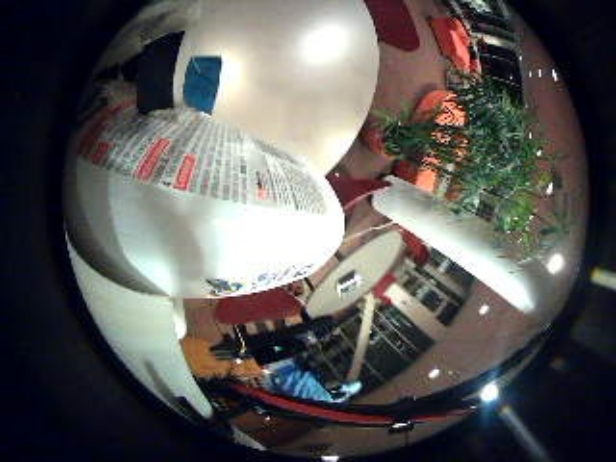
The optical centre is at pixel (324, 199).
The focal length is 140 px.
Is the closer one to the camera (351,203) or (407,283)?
(351,203)

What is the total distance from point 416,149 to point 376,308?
17.251ft

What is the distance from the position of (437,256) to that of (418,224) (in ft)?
15.373

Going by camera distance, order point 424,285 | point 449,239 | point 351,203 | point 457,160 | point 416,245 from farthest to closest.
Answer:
1. point 424,285
2. point 416,245
3. point 449,239
4. point 457,160
5. point 351,203

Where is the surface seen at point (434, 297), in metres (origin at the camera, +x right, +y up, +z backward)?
(3.569, -3.490, -3.315)

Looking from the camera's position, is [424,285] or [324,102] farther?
[424,285]

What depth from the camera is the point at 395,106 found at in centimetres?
155.9

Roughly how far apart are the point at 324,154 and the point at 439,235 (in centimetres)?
140.4

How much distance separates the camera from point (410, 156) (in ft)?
3.588

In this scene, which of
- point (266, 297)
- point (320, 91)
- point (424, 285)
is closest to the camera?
point (320, 91)

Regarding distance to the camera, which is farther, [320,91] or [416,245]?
[416,245]

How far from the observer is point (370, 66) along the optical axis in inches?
14.16

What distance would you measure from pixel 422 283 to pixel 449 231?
14.668 ft

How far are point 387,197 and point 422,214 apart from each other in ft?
1.555

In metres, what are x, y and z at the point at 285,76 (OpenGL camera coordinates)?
(-0.093, 0.268, -0.273)

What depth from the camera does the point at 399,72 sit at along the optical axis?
4.538 feet

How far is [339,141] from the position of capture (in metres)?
0.417

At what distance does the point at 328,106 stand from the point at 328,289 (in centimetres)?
93.2

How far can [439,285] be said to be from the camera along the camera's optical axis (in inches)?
137.02

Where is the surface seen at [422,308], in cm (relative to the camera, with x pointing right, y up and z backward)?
(280.4, -340.3, -290.2)

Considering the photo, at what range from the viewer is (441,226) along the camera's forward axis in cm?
111.5

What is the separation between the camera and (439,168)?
94.4cm

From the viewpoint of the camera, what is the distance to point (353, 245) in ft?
7.358
